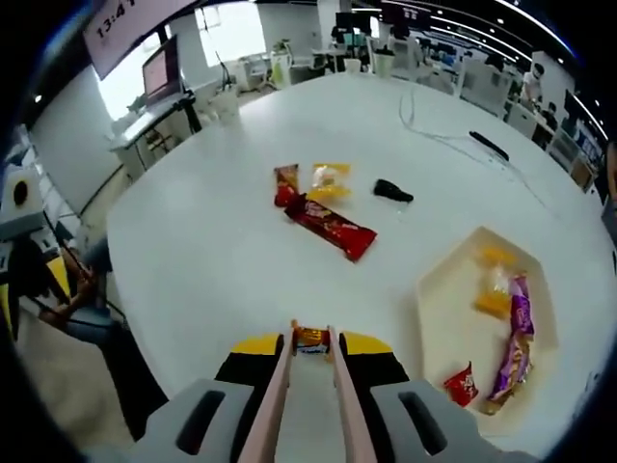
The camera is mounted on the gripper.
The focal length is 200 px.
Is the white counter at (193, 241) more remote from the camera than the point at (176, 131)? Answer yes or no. No.
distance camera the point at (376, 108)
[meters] 0.413 meters.
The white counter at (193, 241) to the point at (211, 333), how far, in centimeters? 12.1 centimeters.
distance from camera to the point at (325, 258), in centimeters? 19.9 centimeters.
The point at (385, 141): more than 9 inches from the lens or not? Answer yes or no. Yes.
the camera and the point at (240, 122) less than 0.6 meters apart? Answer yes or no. Yes.
